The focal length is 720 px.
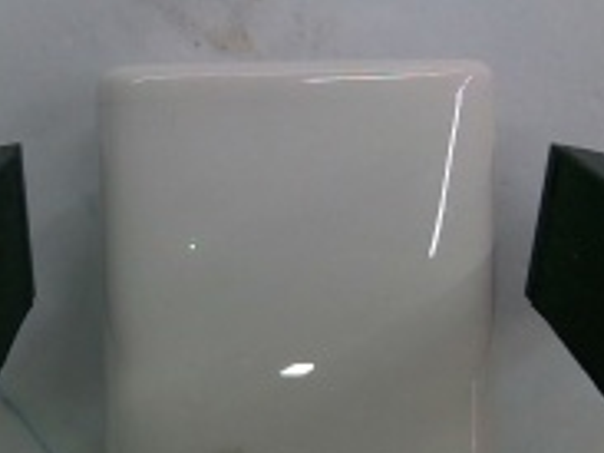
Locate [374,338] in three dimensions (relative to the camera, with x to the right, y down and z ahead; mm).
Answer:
(7, 11, 76)

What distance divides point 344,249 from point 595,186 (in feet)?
0.099

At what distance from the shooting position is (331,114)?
0.075m

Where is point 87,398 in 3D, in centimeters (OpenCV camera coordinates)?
(-3.3, 2.6, 10.8)

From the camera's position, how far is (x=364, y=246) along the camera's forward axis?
2.99 inches

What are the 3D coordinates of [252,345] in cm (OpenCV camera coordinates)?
(-0.5, 1.2, 7.5)

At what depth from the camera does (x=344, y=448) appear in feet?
0.250

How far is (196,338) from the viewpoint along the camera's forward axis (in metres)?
0.074

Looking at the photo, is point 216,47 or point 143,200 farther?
point 216,47

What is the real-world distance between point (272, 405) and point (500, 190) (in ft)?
0.178

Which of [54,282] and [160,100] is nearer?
[160,100]

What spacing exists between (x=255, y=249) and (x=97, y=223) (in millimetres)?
40

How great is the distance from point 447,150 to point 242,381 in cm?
3.2

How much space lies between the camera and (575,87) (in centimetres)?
11.1

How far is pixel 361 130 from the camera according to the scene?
0.076 meters

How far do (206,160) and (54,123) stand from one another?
0.133 ft

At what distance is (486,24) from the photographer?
109 mm

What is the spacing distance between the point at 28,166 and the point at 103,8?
2.6 centimetres

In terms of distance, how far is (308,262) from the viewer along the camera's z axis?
7.6 cm

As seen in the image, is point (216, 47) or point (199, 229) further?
point (216, 47)

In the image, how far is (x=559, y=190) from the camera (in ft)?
0.296
